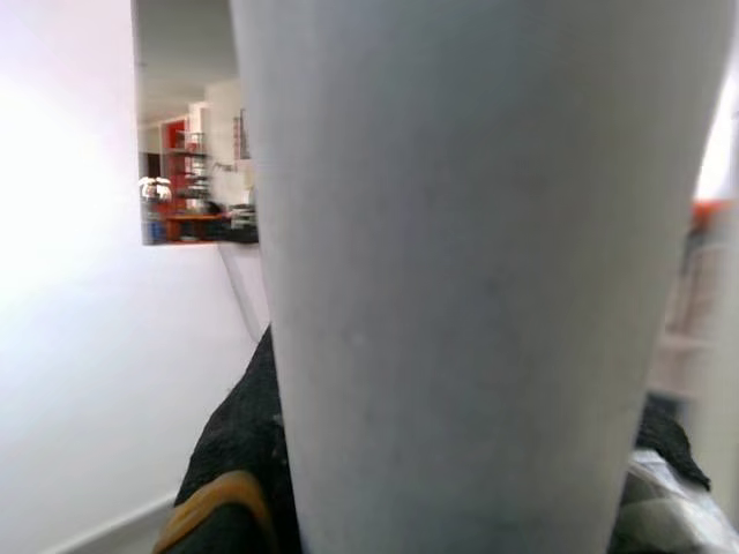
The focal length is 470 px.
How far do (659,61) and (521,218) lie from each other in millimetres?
21

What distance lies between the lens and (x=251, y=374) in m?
0.083

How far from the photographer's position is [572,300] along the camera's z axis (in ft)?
0.170

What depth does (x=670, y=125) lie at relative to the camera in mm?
50

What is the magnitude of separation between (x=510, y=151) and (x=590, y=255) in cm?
1.5

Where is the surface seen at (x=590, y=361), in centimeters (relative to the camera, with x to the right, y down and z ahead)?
(2.6, 1.1, 5.4)

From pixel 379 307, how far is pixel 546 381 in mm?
21

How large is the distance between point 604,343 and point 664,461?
0.080 feet

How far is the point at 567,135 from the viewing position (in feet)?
0.155

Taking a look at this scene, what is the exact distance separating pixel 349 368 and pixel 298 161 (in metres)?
0.025

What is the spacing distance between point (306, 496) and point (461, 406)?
27 millimetres

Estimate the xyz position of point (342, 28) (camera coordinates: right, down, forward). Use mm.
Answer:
(-3, -24, 46)

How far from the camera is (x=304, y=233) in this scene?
55 millimetres

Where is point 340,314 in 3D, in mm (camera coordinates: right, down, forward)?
(-4, 5, 55)

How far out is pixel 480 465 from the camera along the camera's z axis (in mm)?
57

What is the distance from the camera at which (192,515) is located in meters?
0.060

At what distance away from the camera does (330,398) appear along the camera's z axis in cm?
5.9

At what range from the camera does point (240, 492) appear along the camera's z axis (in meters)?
0.062
